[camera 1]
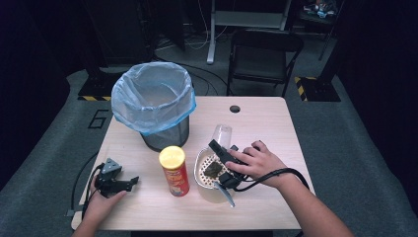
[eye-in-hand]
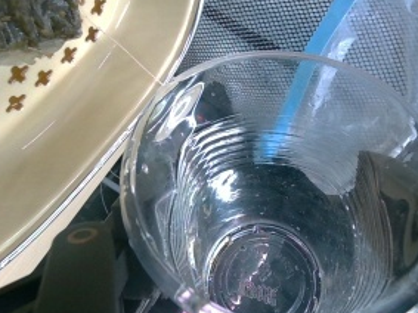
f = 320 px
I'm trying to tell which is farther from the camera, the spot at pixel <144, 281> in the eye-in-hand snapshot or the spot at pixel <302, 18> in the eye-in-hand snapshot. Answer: spot at pixel <302, 18> in the eye-in-hand snapshot
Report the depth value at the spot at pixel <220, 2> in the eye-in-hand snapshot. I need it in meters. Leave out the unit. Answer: 0.256
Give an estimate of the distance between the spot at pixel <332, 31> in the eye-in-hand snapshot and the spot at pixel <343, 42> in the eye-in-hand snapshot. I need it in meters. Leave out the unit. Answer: 0.011
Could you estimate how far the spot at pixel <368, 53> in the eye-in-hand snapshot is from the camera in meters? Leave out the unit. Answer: 0.225
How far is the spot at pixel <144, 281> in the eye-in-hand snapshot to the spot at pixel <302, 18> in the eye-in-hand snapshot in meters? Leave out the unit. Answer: 0.227
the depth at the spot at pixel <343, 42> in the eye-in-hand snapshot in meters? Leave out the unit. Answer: 0.228
